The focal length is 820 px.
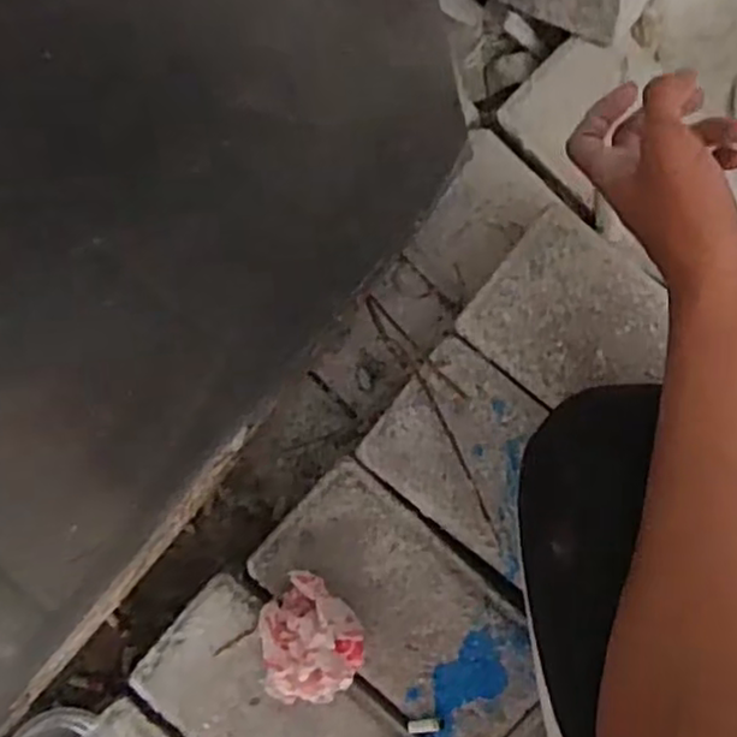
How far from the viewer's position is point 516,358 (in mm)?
521

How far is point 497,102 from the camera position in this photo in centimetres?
60.6

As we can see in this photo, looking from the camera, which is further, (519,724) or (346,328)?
(346,328)

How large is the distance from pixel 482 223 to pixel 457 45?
134 millimetres

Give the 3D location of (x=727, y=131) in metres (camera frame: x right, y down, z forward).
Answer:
(0.190, -0.124, 0.421)

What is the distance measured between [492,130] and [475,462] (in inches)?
9.54

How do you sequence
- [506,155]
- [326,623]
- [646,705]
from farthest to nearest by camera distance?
[506,155]
[326,623]
[646,705]

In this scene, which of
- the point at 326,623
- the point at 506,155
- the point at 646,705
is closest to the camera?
the point at 646,705

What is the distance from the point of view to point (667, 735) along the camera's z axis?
34.7cm

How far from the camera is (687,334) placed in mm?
363

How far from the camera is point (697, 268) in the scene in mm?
357

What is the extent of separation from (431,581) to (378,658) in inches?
2.50

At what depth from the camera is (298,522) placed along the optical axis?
54.8 cm

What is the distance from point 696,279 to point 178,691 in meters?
0.43

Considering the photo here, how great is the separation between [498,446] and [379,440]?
0.08 metres

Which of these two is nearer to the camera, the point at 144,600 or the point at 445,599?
the point at 445,599

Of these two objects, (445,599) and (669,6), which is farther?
(669,6)

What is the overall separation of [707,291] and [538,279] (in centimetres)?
16.6

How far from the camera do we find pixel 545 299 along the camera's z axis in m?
0.52

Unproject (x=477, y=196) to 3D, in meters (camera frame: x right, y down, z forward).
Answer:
(0.080, -0.121, 0.591)

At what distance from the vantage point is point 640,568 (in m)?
0.38

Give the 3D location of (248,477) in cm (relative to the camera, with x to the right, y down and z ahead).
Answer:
(-8.6, 8.2, 61.0)

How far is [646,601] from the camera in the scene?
37.1 centimetres
